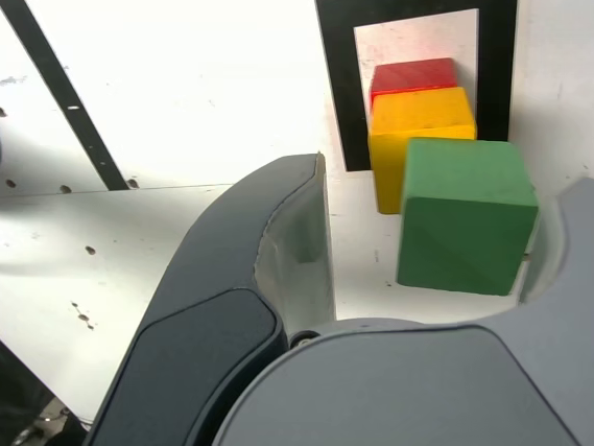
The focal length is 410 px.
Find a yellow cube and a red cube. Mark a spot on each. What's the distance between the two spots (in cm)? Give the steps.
Yellow cube: pixel (433, 112), depth ≈ 16.6 cm
Red cube: pixel (429, 74), depth ≈ 19.8 cm
Offset across the image ≈ 2.6 cm
Depth offset = 19.8 − 16.6 = 3.2 cm
Straight-line distance = √(offset across the image² + depth offset²) = √(2.6² + 3.2²) = 4.1 cm
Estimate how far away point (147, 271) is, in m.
0.368
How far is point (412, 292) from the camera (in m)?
0.321
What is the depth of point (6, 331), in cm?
48.8
